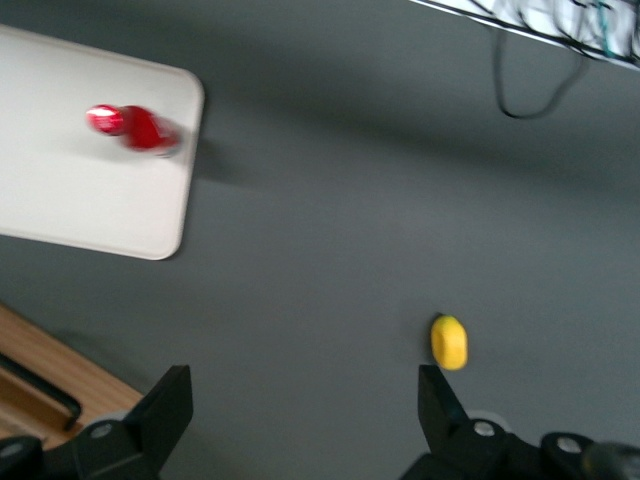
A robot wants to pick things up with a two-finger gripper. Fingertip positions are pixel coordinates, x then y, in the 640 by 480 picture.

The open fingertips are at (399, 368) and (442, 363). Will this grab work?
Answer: No

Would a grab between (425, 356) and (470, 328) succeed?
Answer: Yes

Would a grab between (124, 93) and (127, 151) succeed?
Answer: Yes

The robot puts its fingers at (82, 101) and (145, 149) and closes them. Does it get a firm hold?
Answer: Yes

